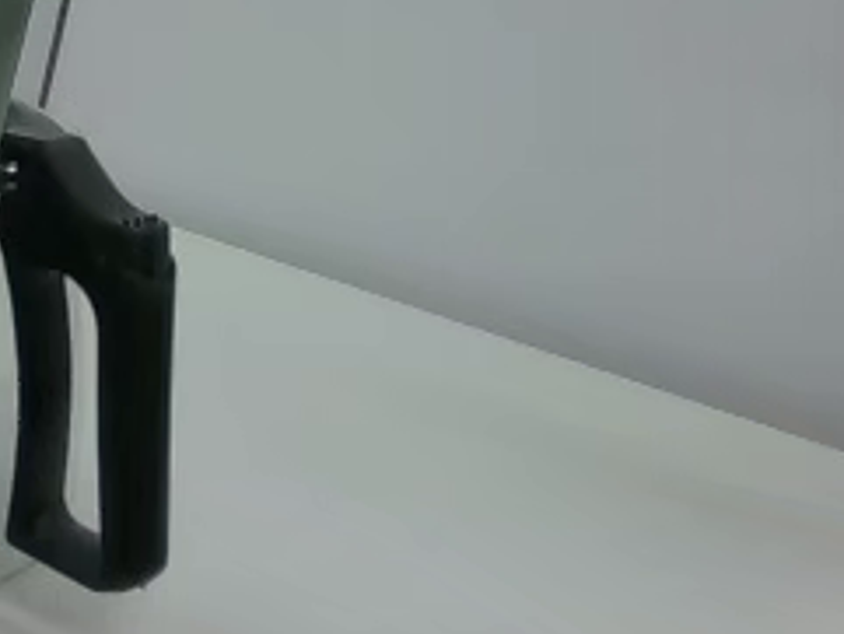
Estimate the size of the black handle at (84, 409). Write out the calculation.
Actual span ≈ 10.9 cm
Edges: (84, 145), (84, 586)
Apparent span = 586 − 145 = 441 px
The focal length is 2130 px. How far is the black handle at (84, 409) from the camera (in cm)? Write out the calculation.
Distance from the camera = focal length × actual span ÷ apparent span = 2130 × 10.9 ÷ 441 = 52.6 cm
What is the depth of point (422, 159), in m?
0.912
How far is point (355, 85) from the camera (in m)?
0.917
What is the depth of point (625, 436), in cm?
78.9
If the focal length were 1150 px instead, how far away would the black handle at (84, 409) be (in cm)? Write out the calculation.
Distance from the camera = focal length × actual span ÷ apparent span = 1150 × 10.9 ÷ 441 = 28.4 cm
